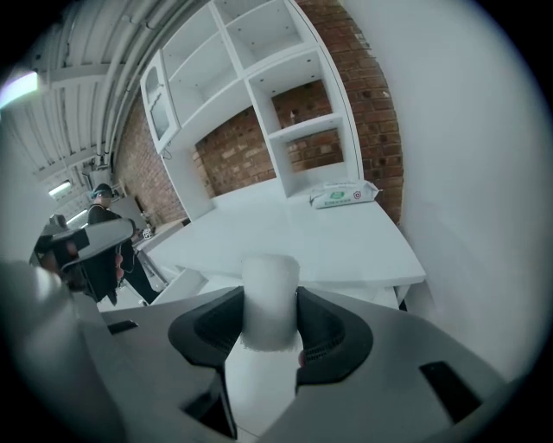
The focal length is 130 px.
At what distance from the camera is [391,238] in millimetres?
172

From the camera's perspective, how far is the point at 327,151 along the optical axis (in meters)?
0.606

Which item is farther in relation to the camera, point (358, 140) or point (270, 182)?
point (270, 182)

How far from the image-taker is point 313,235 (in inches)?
10.08

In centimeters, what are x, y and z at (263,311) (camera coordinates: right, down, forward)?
(-0.9, 6.7, 8.8)

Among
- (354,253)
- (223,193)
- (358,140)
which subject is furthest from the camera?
(223,193)

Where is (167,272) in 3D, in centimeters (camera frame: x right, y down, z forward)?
(-53.7, 24.3, 51.6)

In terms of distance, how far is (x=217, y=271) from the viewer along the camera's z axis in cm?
25.1

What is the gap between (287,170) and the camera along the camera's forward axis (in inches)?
20.51

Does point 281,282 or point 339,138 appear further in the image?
point 339,138

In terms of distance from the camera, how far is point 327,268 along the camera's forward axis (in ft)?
0.572

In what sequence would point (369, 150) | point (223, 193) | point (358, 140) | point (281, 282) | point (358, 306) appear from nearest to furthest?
point (358, 306), point (281, 282), point (358, 140), point (369, 150), point (223, 193)

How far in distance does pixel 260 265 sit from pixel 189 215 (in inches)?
34.89

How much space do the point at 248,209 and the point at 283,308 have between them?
528 millimetres

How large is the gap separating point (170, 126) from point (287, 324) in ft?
2.884

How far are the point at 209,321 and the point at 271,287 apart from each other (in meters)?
0.049

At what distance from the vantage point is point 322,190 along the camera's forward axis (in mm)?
334

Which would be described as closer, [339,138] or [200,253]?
[200,253]

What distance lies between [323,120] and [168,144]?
79.4 cm

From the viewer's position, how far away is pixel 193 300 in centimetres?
7.0

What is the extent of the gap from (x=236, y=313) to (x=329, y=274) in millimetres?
129

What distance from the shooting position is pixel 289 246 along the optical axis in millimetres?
251

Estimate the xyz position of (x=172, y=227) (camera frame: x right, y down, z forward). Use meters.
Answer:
(-1.029, 0.041, 1.108)
